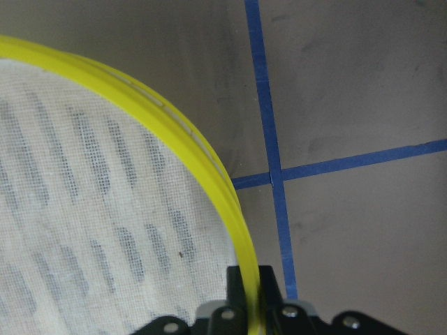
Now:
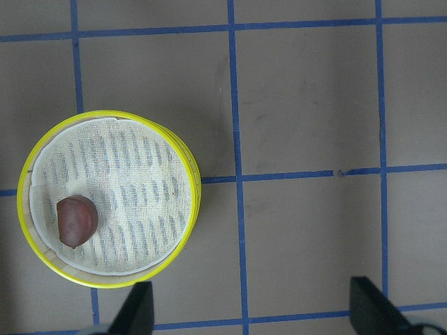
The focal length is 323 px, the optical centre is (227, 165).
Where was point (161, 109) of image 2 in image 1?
[98, 52]
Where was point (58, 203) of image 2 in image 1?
out of view
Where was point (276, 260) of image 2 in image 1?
[354, 308]
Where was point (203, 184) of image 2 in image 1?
hidden
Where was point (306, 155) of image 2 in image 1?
[402, 116]
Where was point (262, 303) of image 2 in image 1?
out of view
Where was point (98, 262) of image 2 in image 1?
out of view
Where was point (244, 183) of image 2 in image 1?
[286, 183]
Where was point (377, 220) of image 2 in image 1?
out of view
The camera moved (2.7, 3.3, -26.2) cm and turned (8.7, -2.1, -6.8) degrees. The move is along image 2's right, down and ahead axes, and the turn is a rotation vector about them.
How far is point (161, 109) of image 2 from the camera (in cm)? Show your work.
Match in image 1: (98, 52)
Lens distortion: small
With the camera's turn undone = (98, 52) rotated by (-8.7, 2.1, 6.8) degrees = (127, 93)
Shift in x = 127 - 161 = -34 px
Pixels from centre = 127 - 227 = -100 px
Depth = (focal length * move right - pixels from centre * move ahead) / shift = (323 * 2.7 - (-100) * (-26.2)) / (-34) = (872.1 - 2620) / (-34) = -1747.9 / (-34) = 51.4 cm
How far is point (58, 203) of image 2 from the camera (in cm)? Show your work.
Match in image 1: out of view, so can't triangulate
Estimated depth ~ 40.7 cm
